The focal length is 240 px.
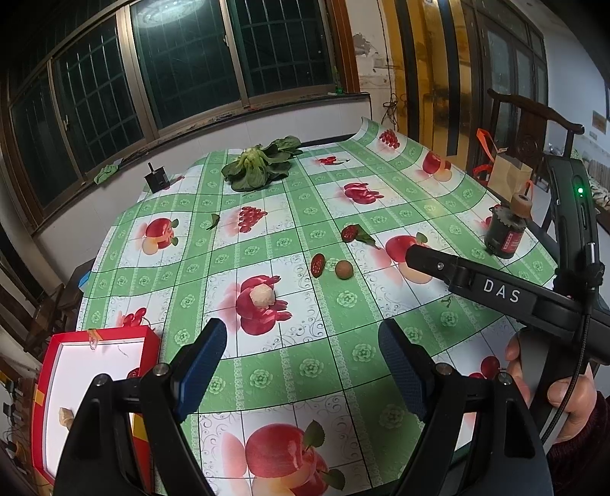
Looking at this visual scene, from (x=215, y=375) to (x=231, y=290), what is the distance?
0.115 meters

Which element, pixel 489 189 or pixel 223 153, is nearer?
pixel 489 189

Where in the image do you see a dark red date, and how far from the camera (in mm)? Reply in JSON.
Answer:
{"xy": [317, 264], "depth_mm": 283}

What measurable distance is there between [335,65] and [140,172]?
1.371 m

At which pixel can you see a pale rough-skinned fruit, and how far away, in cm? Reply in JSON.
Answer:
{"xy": [262, 297], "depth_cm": 25.4}

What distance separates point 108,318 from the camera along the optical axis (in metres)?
0.277

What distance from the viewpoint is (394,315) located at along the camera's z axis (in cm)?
22.8

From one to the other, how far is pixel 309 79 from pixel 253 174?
127.1cm

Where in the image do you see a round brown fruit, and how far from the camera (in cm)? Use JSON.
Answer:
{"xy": [344, 269], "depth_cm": 26.6}

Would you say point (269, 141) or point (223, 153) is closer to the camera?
point (223, 153)

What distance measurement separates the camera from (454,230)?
304mm

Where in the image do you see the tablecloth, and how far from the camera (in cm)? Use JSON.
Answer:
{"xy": [343, 366], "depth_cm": 19.8}

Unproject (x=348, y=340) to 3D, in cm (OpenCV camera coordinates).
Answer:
(4.5, 8.0, 21.7)

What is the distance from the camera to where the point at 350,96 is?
46.51 inches

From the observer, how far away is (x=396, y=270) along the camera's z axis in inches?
10.74

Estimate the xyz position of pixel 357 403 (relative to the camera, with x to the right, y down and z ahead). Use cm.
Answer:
(4.6, 12.3, 16.9)

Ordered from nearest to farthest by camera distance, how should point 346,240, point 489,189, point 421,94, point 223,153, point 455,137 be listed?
point 346,240 → point 489,189 → point 223,153 → point 421,94 → point 455,137

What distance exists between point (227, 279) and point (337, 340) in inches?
6.66

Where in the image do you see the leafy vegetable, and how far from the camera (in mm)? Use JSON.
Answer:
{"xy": [261, 168], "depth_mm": 500}

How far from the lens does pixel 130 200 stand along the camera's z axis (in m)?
1.168

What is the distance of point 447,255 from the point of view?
0.453 feet

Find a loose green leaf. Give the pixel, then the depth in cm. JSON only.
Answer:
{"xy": [365, 238], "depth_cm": 32.0}

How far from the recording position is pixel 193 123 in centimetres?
115.4
